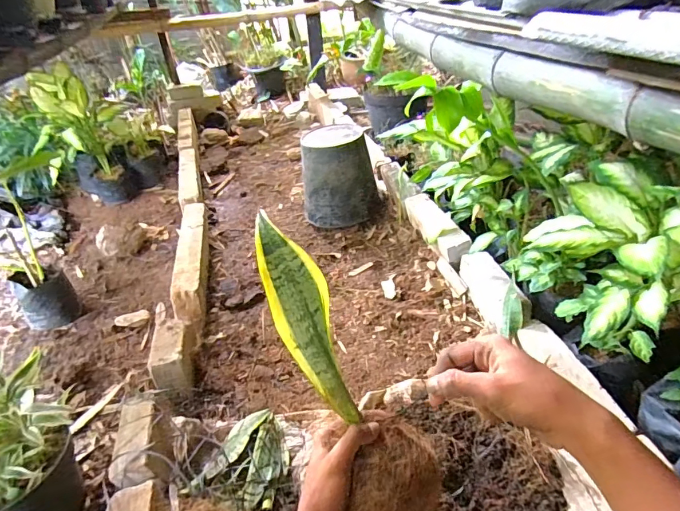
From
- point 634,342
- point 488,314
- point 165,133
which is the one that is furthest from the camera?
point 165,133

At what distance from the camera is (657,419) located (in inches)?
31.70

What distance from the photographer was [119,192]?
2198mm

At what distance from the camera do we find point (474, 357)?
37.7 centimetres

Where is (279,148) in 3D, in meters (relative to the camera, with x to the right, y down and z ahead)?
(-0.344, -0.607, 2.490)

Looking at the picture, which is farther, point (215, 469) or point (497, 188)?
point (497, 188)

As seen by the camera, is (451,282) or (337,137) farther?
(337,137)

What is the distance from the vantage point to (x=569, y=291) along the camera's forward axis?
1.067 m

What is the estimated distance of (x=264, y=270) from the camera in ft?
1.452

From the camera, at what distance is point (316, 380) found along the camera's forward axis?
17.86 inches

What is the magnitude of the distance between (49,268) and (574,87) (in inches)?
58.32

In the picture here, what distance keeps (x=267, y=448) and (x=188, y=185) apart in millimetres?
1292

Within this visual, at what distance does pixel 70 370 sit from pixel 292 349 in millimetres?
1041

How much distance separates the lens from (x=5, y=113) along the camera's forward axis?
2.237m

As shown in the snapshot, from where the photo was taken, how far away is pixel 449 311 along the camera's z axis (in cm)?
123.8

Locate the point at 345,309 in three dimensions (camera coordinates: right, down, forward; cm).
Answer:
(1.6, 16.4, 133.5)

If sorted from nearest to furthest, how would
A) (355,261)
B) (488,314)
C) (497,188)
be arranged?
(488,314)
(497,188)
(355,261)

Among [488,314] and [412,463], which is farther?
[488,314]

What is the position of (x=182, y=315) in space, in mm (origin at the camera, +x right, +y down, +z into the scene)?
(-446, 171, 1245)

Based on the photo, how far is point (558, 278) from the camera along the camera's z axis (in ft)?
3.434

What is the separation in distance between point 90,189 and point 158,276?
92.2 cm

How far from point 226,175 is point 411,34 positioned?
54.17 inches

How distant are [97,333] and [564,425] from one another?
1394mm
